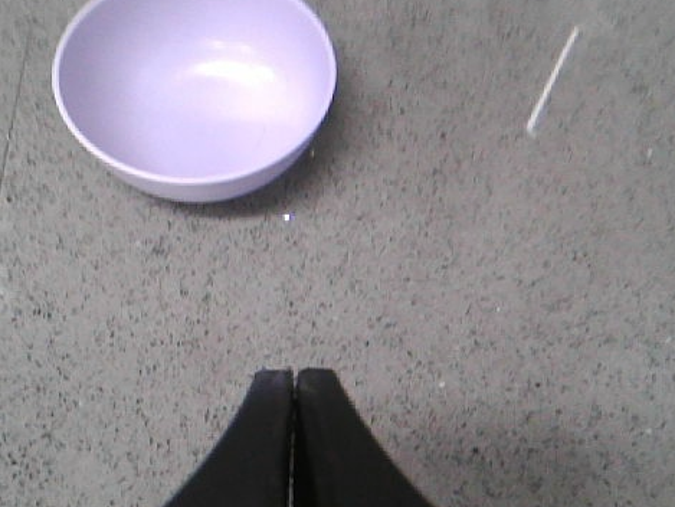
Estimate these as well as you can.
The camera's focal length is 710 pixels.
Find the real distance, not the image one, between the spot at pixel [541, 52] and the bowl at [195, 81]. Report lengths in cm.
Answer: About 20.6 centimetres apart.
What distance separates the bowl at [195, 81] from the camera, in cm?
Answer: About 38.5 centimetres from the camera.
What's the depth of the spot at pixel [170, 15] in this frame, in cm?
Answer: The camera is 37.2 centimetres from the spot at pixel [170, 15].
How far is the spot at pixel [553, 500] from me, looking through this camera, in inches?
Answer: Approximately 12.6 inches.
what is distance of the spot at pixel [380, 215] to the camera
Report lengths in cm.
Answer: Roughly 37.3 centimetres from the viewpoint.
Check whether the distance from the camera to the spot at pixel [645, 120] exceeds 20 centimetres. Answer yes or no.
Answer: yes
